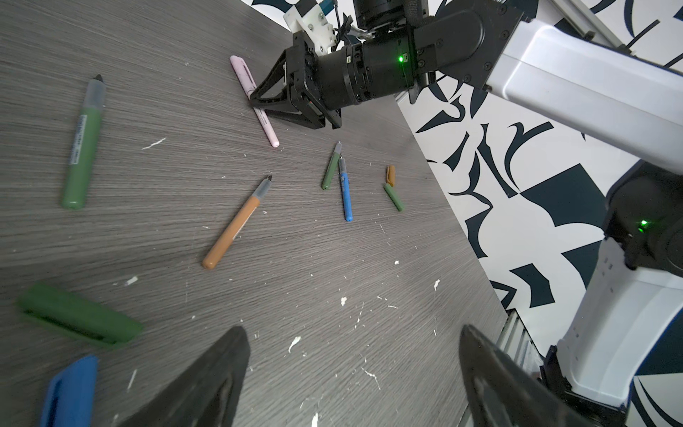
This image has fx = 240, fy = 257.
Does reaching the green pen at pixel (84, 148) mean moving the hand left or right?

For alignment with the green pen at pixel (84, 148), the direction of travel is left.

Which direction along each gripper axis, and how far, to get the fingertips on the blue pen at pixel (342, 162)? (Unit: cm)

The hand-frame displacement from the fingertips to the blue pen at pixel (342, 162) is 0.9 cm left, 3.4 cm down and 33.0 cm forward.

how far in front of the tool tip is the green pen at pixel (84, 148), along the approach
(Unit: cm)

Looking down the gripper's axis, the fingertips are behind the green pen at pixel (84, 148) by 11.1 cm.

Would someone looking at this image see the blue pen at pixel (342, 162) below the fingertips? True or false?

False.

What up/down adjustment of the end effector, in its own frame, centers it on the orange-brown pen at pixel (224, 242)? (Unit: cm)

The TCP, moving up or down in the gripper's frame to center on the orange-brown pen at pixel (224, 242), needs to go 3.4 cm down.

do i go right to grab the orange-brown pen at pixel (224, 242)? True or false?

false

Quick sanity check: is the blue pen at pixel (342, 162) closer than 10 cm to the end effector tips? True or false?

false

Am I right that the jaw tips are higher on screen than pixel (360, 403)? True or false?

True.

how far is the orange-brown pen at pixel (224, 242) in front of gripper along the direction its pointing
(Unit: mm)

The forward distance from the fingertips along the gripper's pointing direction to the orange-brown pen at pixel (224, 242) is 112 mm.

